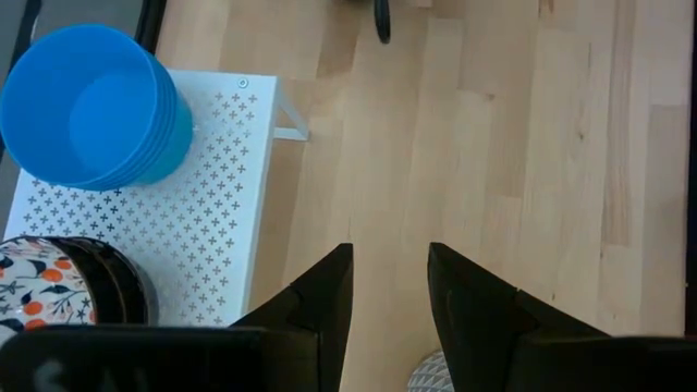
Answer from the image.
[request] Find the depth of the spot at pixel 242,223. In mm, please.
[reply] Roughly 300 mm.
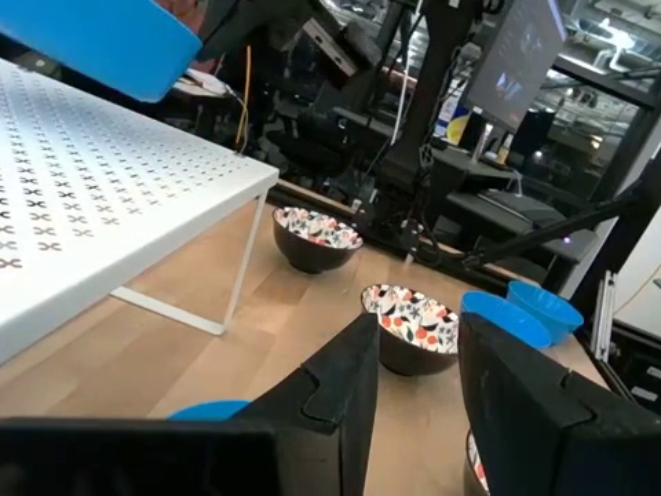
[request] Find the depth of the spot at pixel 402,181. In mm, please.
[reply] Roughly 704 mm.
